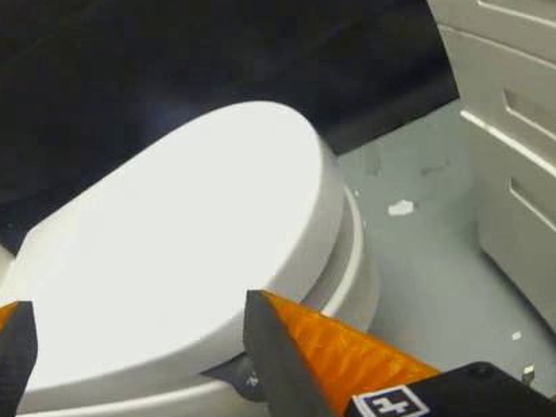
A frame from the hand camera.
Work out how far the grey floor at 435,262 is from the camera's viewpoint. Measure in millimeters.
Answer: 804 mm
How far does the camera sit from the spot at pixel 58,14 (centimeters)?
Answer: 86.3 cm
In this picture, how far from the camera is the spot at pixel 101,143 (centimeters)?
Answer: 118.0 cm
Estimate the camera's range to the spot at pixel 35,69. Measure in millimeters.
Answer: 956 mm
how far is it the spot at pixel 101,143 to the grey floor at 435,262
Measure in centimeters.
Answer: 96.9 cm
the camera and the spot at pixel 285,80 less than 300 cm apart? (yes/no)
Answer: yes
